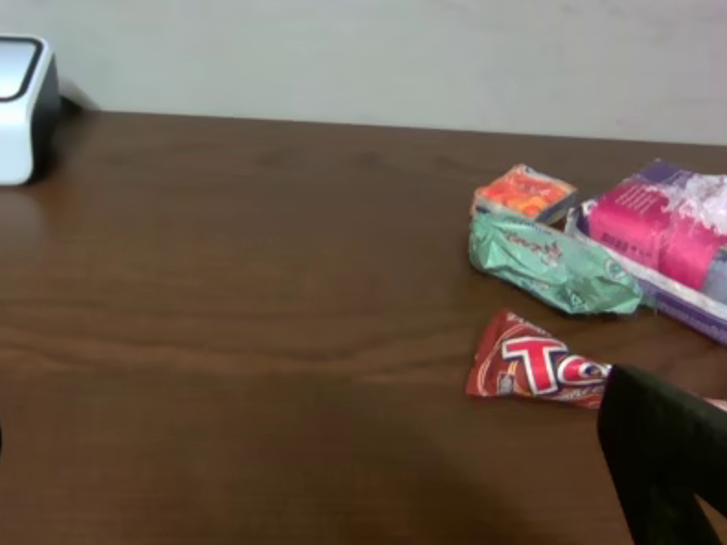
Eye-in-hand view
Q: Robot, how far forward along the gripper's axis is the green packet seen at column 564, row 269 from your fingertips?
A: 26.0 centimeters.
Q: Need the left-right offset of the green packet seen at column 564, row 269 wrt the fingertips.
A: Right: 17.5 centimeters.
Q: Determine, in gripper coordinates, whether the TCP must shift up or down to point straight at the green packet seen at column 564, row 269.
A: Down.
